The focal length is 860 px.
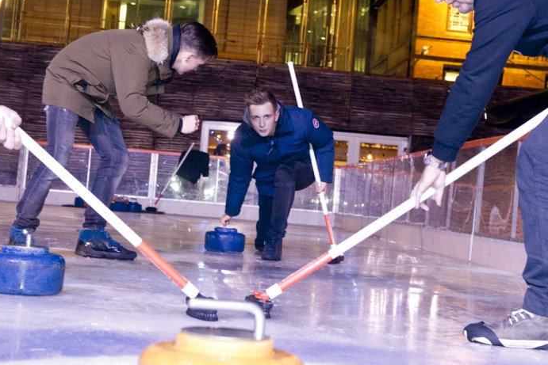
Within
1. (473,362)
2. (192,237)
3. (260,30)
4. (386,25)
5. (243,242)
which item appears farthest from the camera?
(386,25)

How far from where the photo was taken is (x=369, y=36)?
30.6 metres

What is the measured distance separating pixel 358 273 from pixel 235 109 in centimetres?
1234

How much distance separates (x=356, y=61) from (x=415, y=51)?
9.79 meters

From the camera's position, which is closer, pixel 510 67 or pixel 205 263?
pixel 205 263

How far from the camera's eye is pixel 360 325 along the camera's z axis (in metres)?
3.13

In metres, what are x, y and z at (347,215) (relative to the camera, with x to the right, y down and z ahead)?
(1.23, 0.55, 14.45)

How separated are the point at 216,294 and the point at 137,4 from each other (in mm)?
17947

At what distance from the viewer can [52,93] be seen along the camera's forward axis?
491cm

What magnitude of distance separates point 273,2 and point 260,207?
14.4 meters

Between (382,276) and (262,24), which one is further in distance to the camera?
(262,24)

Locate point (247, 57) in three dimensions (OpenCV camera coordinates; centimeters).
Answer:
(-61, -293, 2007)

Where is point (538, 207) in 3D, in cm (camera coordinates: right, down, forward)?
(87, 8, 287)

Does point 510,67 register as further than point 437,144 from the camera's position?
Yes

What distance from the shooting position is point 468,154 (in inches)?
319

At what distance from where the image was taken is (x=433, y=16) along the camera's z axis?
2298 cm

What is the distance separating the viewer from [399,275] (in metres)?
5.76

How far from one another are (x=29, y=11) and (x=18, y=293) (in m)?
17.8

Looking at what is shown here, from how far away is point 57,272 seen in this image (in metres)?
3.17

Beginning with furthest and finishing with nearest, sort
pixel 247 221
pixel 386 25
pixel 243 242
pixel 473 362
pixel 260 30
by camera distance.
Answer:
pixel 386 25, pixel 260 30, pixel 247 221, pixel 243 242, pixel 473 362

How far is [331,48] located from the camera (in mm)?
19497

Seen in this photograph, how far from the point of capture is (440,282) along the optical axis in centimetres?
541

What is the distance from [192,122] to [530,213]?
2.19m
